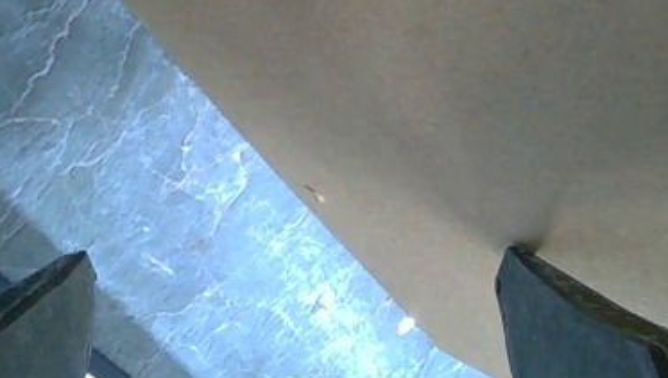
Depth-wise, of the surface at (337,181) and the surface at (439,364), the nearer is the surface at (337,181).
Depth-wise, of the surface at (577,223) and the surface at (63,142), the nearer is the surface at (577,223).
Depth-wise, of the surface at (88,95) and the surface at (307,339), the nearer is the surface at (88,95).
